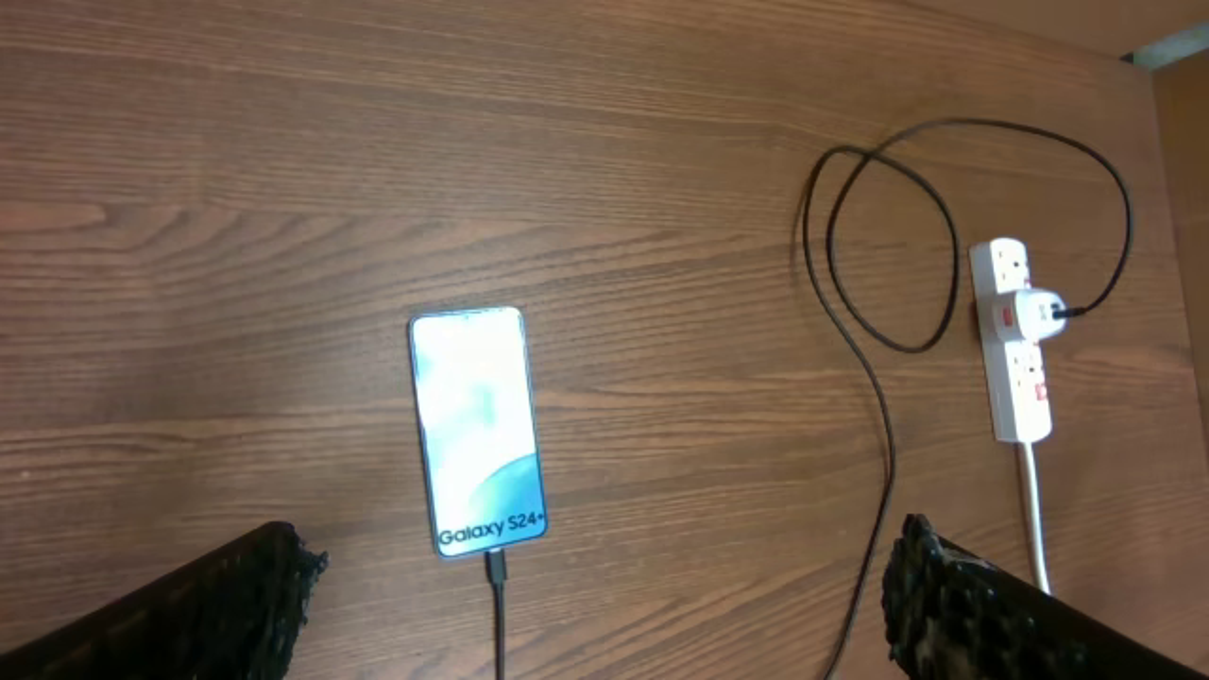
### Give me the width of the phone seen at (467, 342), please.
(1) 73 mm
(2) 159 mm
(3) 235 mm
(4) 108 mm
1

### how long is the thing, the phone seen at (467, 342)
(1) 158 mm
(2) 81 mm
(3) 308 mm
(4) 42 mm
1

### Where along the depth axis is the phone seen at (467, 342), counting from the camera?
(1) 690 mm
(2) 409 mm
2

